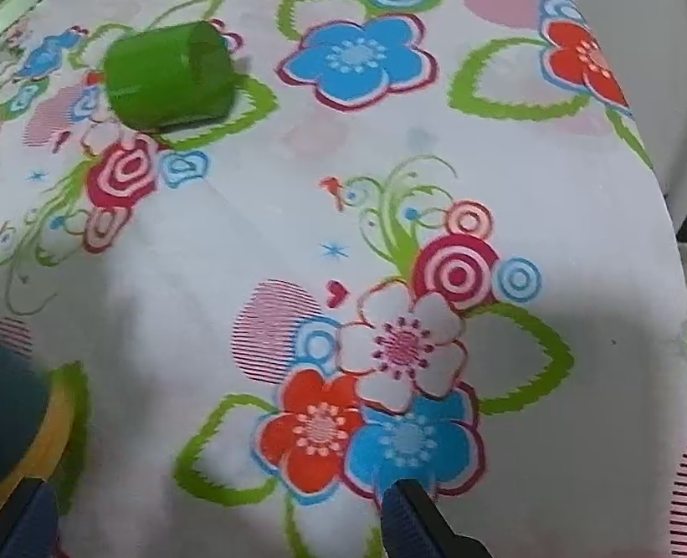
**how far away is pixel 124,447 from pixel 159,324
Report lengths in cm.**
That's roughly 4.9 cm.

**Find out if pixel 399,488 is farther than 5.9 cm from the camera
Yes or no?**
yes

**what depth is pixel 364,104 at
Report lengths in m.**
Depth: 0.224 m.

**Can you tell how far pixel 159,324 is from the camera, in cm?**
Close to 18.3 cm.

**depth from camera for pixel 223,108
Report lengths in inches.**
9.3 in or so.

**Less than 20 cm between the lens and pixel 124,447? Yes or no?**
yes

